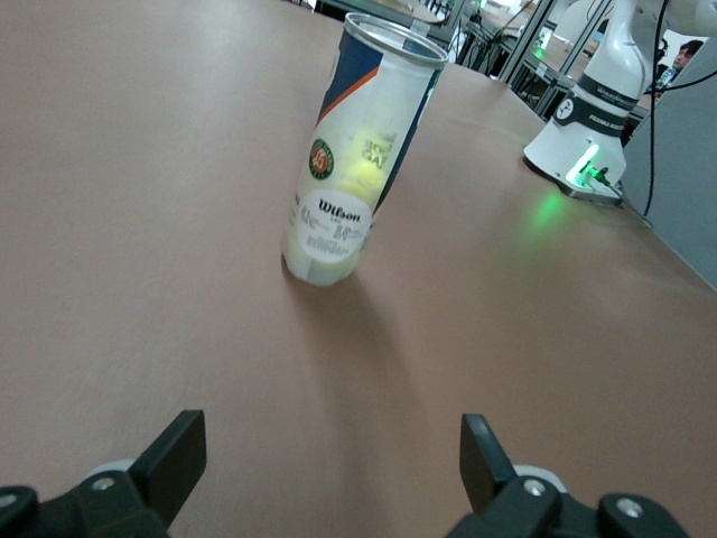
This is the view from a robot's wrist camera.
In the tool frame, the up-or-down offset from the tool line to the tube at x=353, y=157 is one hundred thirty-two millimetres up.
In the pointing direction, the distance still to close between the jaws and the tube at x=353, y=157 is one hundred sixty-one millimetres.
